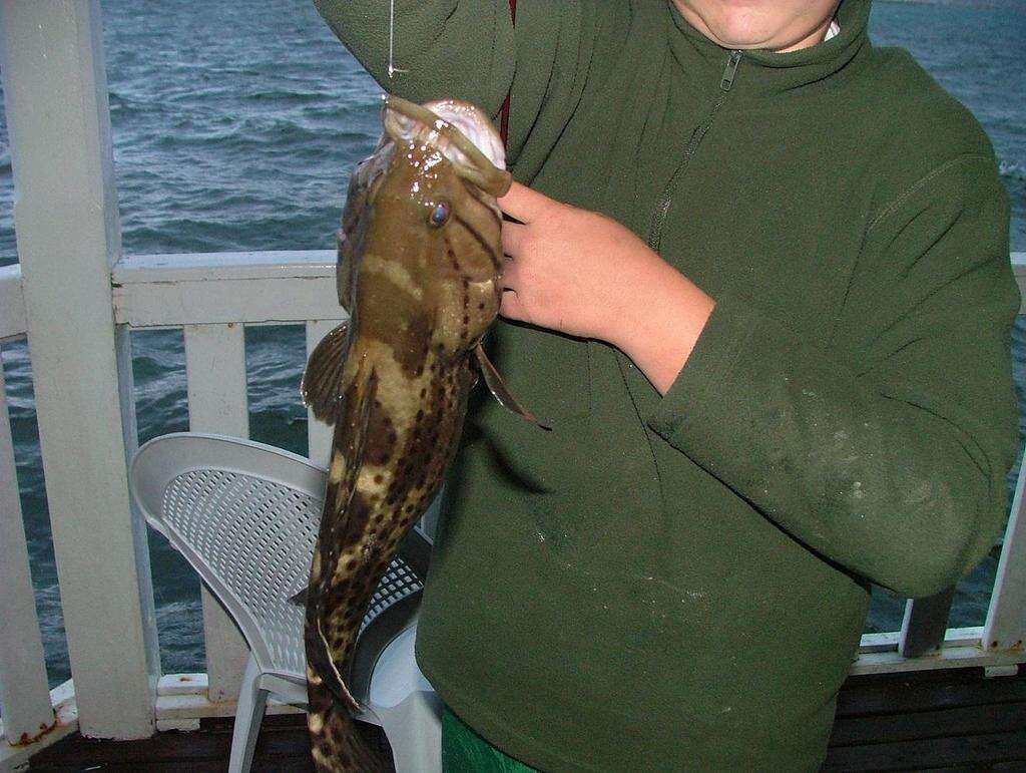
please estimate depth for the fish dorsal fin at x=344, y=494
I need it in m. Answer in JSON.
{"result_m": 1.36}

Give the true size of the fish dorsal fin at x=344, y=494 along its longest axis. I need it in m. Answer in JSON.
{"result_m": 0.30}

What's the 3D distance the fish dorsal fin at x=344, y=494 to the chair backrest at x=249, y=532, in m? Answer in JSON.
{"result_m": 0.63}

